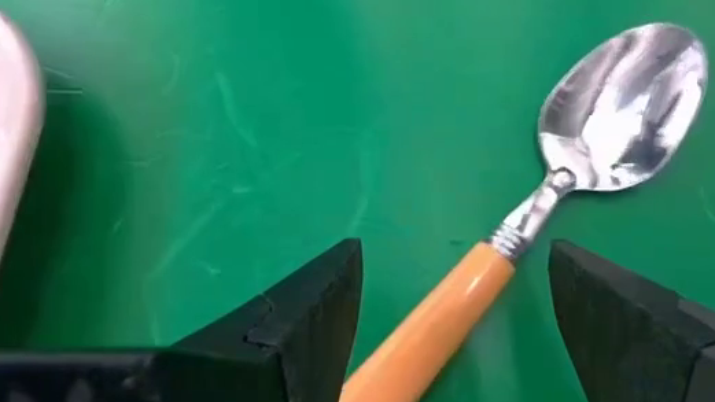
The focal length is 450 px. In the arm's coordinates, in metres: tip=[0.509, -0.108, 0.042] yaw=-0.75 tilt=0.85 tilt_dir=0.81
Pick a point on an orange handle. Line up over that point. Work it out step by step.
Orange handle: pixel (432, 327)
Where the gripper would land: (452, 272)
Gap right in the picture ≈ -0.005 m
Gap up in the picture ≈ -0.014 m
Picture right, in the arm's axes = (cos(yaw), sin(yaw)) = (cos(-0.75), sin(-0.75)) = (0.732, -0.682)
Picture up, in the arm's axes = (-sin(yaw), cos(yaw)) = (0.682, 0.732)
Move = gap right * picture right + gap up * picture up = -0.005 * (0.732, -0.682) + (-0.014) * (0.682, 0.732) = (-0.013, -0.007) m
Goal = tip + move = (0.509, -0.108) + (-0.013, -0.007) = (0.496, -0.115) m
Distance to move = sqrt((-0.013)^2 + (-0.007)^2) = 0.015 m
Lined up to begin with (within 0.02 m)? 0.015 < 0.02, so yes
